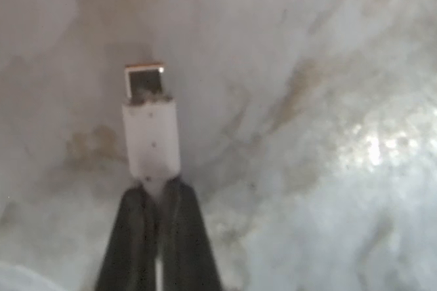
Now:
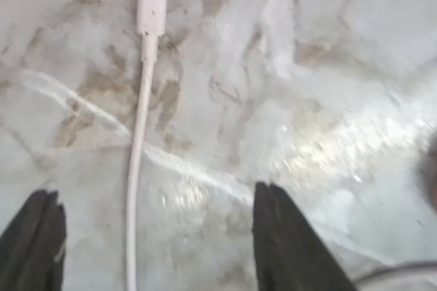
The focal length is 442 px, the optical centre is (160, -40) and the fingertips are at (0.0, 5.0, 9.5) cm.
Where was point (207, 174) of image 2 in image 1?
out of view
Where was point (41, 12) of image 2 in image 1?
[10, 181]
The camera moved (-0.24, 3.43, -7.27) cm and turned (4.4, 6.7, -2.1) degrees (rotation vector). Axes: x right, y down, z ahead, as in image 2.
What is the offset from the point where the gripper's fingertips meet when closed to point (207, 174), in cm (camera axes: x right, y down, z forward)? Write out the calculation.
Match in image 1: out of view, so can't triangulate
Estimated depth ≈ 17.4 cm
Right of the camera ≈ 1.9 cm
Down from the camera ≈ 7.9 cm
From the fingertips = (right, down, depth) − fingertips = (1.9, 7.9, 17.4) − (0.0, 5.0, 9.5) = (1.9, 2.9, 7.9) cm
Is that point where the fingertips would close? no
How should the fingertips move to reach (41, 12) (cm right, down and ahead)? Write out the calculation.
Match in image 1: (10, 181)
Lens distortion: small
With the camera's turn undone = (10, 181) rotated by (-4.4, -6.7, 2.1) degrees = (-68, 231)
Shift in y = 231 − 12 = 219 px
Pixels from centre = 231 − (-40) = 271 px
Depth = (focal length × move down − pixels from centre × move ahead) ÷ shift = (442 × 3.43 − 271 × (-7.27)) ÷ 219 = (1516.06 − (-1970.17)) ÷ 219 = 3486.23 ÷ 219 = 15.9 cm
Right of the camera = (x − centre x) × depth ÷ focal length = (41 − 160) × 15.9 ÷ 442 = -4.3 cm
Down from the camera = (y − centre y) × depth ÷ focal length = (12 − (-40)) × 15.9 ÷ 442 = 1.9 cm
From the fingertips = (right, down, depth) − fingertips = (-4.3, 1.9, 15.9) − (0.0, 5.0, 9.5) = (-4.3, -3.1, 6.4) cm
Is that point where the fingertips would close? no
